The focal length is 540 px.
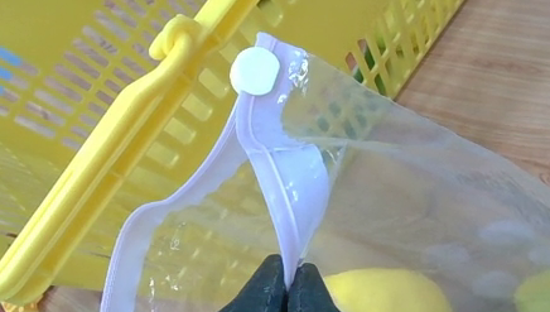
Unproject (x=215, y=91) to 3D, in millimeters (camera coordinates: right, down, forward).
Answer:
(-30, -32, 283)

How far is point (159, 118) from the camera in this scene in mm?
261

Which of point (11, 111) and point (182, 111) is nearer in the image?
point (182, 111)

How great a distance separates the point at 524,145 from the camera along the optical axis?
0.402m

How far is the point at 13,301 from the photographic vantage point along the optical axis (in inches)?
9.71

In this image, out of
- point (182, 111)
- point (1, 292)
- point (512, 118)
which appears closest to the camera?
point (1, 292)

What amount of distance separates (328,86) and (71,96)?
0.431 meters

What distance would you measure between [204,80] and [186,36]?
29mm

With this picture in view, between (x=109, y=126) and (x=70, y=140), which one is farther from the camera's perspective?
(x=70, y=140)

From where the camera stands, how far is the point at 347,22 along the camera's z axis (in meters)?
0.352

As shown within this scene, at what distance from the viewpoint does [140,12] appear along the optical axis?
562 millimetres

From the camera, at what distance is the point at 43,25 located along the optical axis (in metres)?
0.506

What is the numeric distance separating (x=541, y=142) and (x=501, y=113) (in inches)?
1.59

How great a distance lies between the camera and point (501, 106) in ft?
1.392

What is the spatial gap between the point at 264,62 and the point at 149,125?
0.115 m

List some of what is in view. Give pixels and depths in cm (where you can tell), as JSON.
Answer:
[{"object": "zip-top bag", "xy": [439, 195]}, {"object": "white slider", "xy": [256, 70], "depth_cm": 15.9}]

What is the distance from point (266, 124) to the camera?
15.8 cm

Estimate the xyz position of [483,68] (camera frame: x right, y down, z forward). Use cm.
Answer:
(17.4, -7.2, 44.5)
